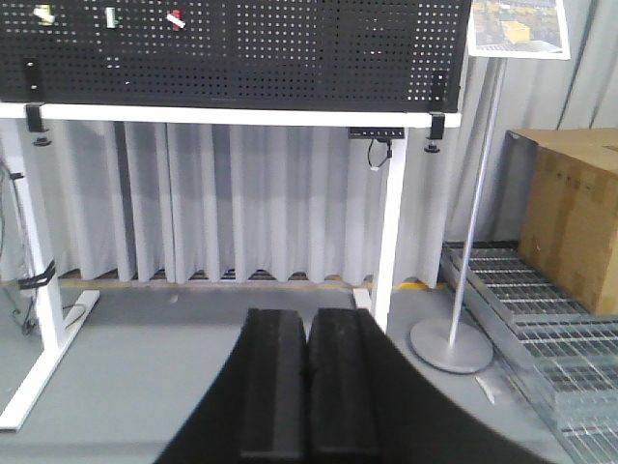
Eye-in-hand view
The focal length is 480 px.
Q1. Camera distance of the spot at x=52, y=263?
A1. about 1.48 m

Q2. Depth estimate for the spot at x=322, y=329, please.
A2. about 0.10 m

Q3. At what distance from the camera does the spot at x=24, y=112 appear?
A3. about 1.00 m

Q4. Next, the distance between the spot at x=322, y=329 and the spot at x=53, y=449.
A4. about 1.41 m

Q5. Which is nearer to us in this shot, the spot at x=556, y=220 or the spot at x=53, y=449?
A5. the spot at x=53, y=449

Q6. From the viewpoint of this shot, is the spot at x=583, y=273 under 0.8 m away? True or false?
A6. false

